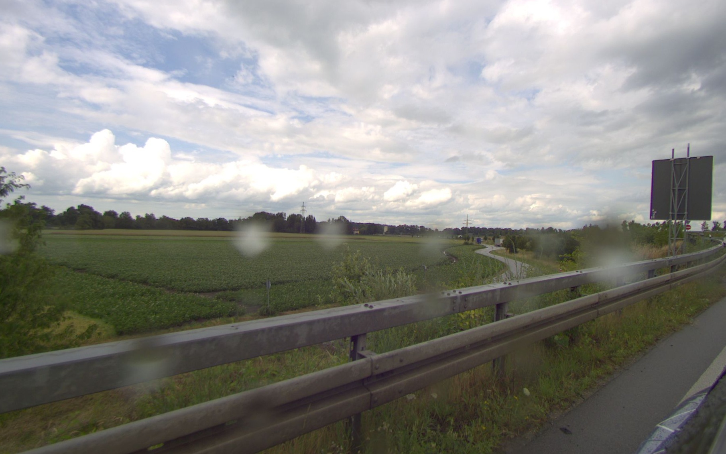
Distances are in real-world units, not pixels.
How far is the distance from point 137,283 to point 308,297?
72.2 ft

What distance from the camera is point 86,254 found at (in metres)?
68.6

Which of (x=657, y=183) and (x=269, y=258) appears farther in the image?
(x=269, y=258)

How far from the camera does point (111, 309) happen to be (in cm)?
2493

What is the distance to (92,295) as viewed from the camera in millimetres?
30885

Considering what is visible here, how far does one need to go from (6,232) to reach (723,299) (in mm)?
15369

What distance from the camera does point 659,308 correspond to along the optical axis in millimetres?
7167

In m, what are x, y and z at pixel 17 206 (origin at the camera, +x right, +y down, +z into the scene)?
(-7.18, -0.42, 8.03)

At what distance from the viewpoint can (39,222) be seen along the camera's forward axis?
26.7 ft

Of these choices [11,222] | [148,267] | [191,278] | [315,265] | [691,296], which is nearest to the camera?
[11,222]

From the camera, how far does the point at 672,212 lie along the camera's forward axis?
17179 mm

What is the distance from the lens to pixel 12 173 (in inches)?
320

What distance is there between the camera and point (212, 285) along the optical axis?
127ft

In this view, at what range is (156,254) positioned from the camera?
75.2m

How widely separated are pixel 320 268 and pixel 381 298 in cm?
2471

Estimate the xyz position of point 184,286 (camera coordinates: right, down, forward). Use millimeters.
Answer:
(-17189, 5500, 37747)

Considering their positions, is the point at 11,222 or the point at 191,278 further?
the point at 191,278

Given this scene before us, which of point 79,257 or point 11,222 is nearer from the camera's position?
point 11,222

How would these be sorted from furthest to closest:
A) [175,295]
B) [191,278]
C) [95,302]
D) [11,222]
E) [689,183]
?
1. [191,278]
2. [175,295]
3. [95,302]
4. [689,183]
5. [11,222]

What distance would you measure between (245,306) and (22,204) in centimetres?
2150

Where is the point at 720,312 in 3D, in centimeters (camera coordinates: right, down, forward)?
(654, 150, 752)

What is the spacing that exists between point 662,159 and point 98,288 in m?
40.5

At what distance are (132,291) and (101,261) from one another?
3328 centimetres
